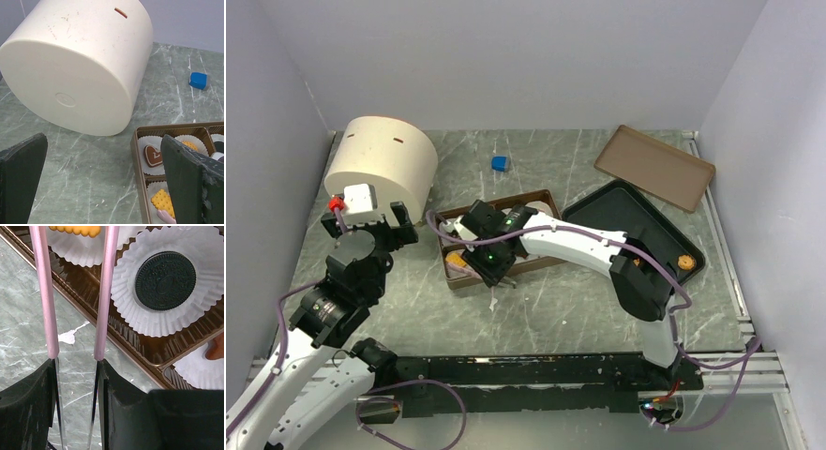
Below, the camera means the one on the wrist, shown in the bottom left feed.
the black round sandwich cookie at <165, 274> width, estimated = 1.8 in
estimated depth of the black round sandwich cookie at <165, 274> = 6.0 in
